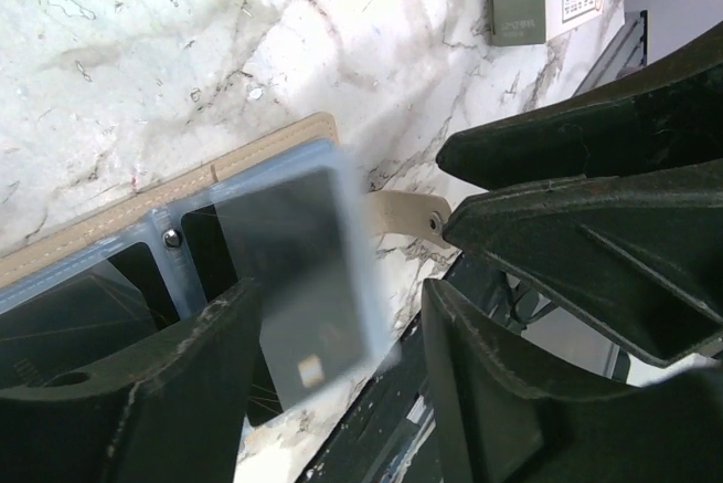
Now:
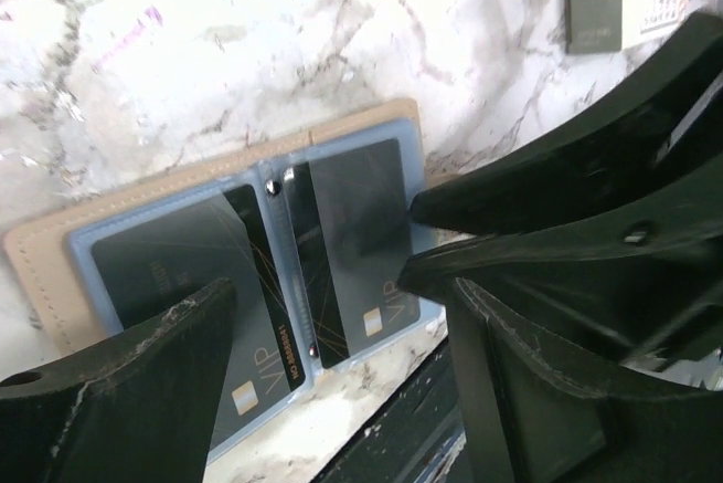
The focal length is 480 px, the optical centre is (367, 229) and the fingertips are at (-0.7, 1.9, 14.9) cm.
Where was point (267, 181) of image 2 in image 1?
[166, 231]
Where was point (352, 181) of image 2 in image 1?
[271, 216]
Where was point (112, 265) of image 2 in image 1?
out of view
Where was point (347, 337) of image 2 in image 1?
[278, 391]
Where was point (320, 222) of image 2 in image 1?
[235, 271]
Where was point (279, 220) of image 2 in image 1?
[184, 274]
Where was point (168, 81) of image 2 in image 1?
[13, 125]
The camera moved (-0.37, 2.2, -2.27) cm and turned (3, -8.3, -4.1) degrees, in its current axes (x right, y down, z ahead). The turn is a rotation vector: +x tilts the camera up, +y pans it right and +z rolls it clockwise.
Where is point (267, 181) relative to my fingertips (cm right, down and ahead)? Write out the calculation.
Match in image 1: (166, 231)
Lens distortion: small
Without the rotation = (166, 231) rotated by (-3, 8.3, 4.1) degrees = (243, 244)
Shift in y = 244 - 181 = 63 px
Pixels from centre = 244 - 229 = 15 px
Depth = (focal length * move down - pixels from centre * move ahead) / shift = (480 * 2.2 - 15 * (-2.27)) / 63 = (1056 - (-34.05)) / 63 = 1090.05 / 63 = 17.3 cm
Right of the camera = (x - centre x) * depth / focal length = (267 - 367) * 17.3 / 480 = -3.6 cm
Down from the camera = (y - centre y) * depth / focal length = (181 - 229) * 17.3 / 480 = -1.7 cm
From the fingertips = (right, down, depth) - fingertips = (-3.6, -1.7, 17.3) - (-0.7, 1.9, 14.9) = (-2.9, -3.6, 2.4) cm
Would the fingertips close on that exact spot? no
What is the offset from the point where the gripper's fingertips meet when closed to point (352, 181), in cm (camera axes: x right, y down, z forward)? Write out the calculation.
Match in image 1: (271, 216)
Lens distortion: small
Without the rotation = (271, 216) rotated by (-3, 8.3, 4.1) degrees = (342, 237)
Shift in y = 237 - 181 = 56 px
Pixels from centre = 237 - 229 = 8 px
Depth = (focal length * move down - pixels from centre * move ahead) / shift = (480 * 2.2 - 8 * (-2.27)) / 56 = (1056 - (-18.16)) / 56 = 1074.16 / 56 = 19.2 cm
Right of the camera = (x - centre x) * depth / focal length = (352 - 367) * 19.2 / 480 = -0.6 cm
Down from the camera = (y - centre y) * depth / focal length = (181 - 229) * 19.2 / 480 = -1.9 cm
From the fingertips = (right, down, depth) - fingertips = (-0.6, -1.9, 19.2) - (-0.7, 1.9, 14.9) = (0.1, -3.8, 4.3) cm
Would the fingertips close on that exact spot? no
